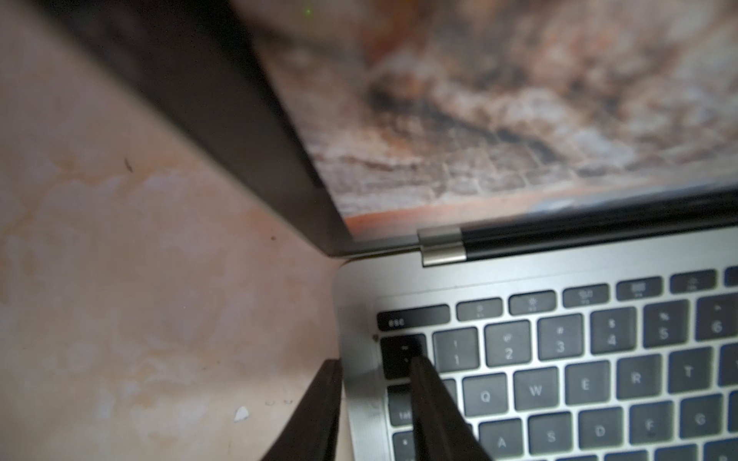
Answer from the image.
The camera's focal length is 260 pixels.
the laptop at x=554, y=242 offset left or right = Right by 59 millimeters.
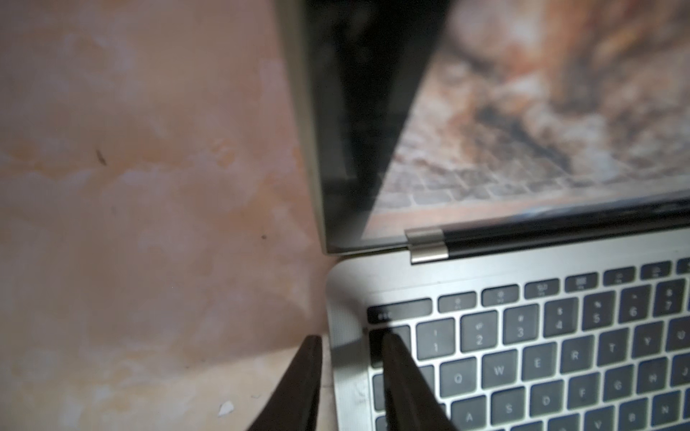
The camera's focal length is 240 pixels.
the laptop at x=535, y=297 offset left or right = Right by 74 millimeters.
